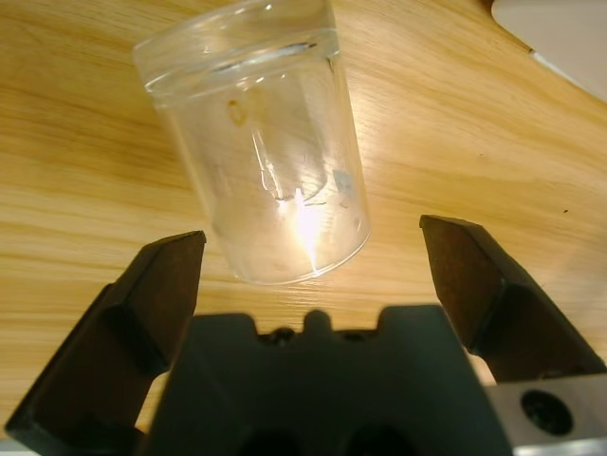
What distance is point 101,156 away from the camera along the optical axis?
13.0 cm

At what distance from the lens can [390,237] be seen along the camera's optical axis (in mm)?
200

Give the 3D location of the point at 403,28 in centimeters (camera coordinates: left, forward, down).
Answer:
(-4.3, 12.8, -10.0)

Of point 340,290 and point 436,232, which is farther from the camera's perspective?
point 340,290

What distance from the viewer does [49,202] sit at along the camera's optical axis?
0.136 m

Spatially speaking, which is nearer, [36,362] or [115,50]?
[115,50]

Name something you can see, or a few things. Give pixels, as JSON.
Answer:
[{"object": "tumbler", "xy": [264, 153]}]

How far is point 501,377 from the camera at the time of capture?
0.239 ft

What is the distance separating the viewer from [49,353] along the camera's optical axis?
18.9 cm

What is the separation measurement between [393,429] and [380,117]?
0.481 feet

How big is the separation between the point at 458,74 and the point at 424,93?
0.020 m

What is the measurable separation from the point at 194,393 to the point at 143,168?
0.127 meters

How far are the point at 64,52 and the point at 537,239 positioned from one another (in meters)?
0.328

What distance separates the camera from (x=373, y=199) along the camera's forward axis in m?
0.178

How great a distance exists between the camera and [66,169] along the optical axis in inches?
5.11

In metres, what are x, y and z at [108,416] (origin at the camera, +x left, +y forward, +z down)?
(0.045, 0.062, 0.038)

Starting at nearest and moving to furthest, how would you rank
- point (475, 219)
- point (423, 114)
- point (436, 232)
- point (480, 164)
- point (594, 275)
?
1. point (436, 232)
2. point (423, 114)
3. point (480, 164)
4. point (475, 219)
5. point (594, 275)

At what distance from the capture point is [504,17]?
0.404 ft
